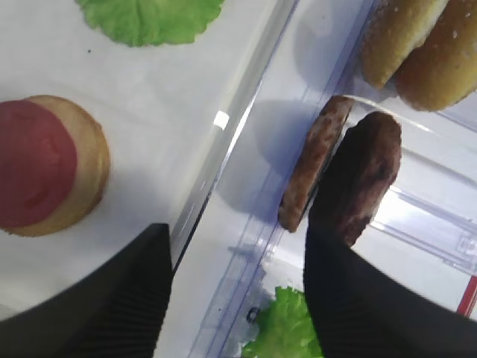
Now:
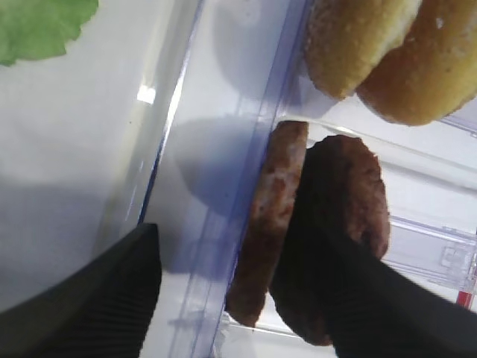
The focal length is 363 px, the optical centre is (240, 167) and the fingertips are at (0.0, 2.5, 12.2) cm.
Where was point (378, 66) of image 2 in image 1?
[406, 58]
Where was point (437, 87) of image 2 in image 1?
[449, 79]
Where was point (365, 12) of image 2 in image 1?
[400, 20]
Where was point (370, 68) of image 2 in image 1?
[401, 60]
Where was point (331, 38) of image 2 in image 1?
[377, 40]
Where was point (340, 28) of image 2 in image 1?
[384, 32]
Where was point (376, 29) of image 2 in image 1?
[407, 32]
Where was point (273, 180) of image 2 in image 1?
[324, 119]
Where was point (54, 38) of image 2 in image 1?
[188, 30]
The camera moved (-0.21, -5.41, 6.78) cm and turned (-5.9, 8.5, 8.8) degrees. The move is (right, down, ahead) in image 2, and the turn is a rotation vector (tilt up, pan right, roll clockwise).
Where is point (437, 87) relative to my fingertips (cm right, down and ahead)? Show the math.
In image 1: (449, 79)
Lens distortion: small
Without the rotation = (449, 79) rotated by (5.9, -8.5, -8.8) degrees = (371, 20)
Disparity in y = 20 − 87 = -67 px
Pixels from centre = 20 − 167 = -147 px
Depth = (focal length × move down − pixels from centre × move ahead) ÷ disparity = (363 × (-5.41) − (-147) × 6.78) ÷ (-67) = (-1963.83 − (-996.66)) ÷ (-67) = -967.17 ÷ (-67) = 14.4 cm
Right of the camera = (x − centre x) × depth ÷ focal length = (437 − 240) × 14.4 ÷ 363 = 7.8 cm
Down from the camera = (y − centre y) × depth ÷ focal length = (87 − 167) × 14.4 ÷ 363 = -3.2 cm
From the fingertips = (right, down, depth) − fingertips = (7.8, -3.2, 14.4) − (0.0, 2.5, 12.2) = (7.8, -5.7, 2.2) cm
Between the fingers? no
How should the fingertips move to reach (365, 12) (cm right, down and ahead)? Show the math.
In image 1: (400, 20)
Lens distortion: small
Without the rotation = (400, 20) rotated by (5.9, -8.5, -8.8) degrees = (319, -36)
Disparity in y = -36 − 12 = -48 px
Pixels from centre = -36 − 167 = -203 px
Depth = (focal length × move down − pixels from centre × move ahead) ÷ disparity = (363 × (-5.41) − (-203) × 6.78) ÷ (-48) = (-1963.83 − (-1376.34)) ÷ (-48) = -587.49 ÷ (-48) = 12.2 cm
Right of the camera = (x − centre x) × depth ÷ focal length = (365 − 240) × 12.2 ÷ 363 = 4.2 cm
Down from the camera = (y − centre y) × depth ÷ focal length = (12 − 167) × 12.2 ÷ 363 = -5.2 cm
From the fingertips = (right, down, depth) − fingertips = (4.2, -5.2, 12.2) − (0.0, 2.5, 12.2) = (4.2, -7.7, 0.0) cm
Between the fingers? no
